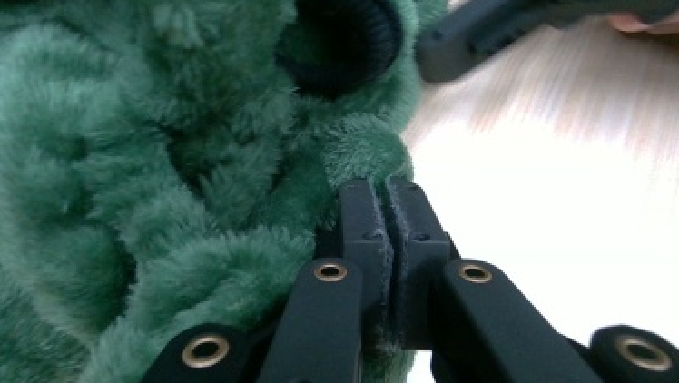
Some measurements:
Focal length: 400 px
> Tell me which of the surface at column 144, row 66 and the surface at column 565, row 146 is more distant from the lens. Return JSON.
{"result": "surface at column 565, row 146"}
> The surface at column 661, row 202 is how far from the surface at column 600, row 91? Report lengths in mm. Return JSON.
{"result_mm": 52}
> What's the camera's distance to the surface at column 403, row 78? Report lengths in mm. Return JSON.
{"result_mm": 100}
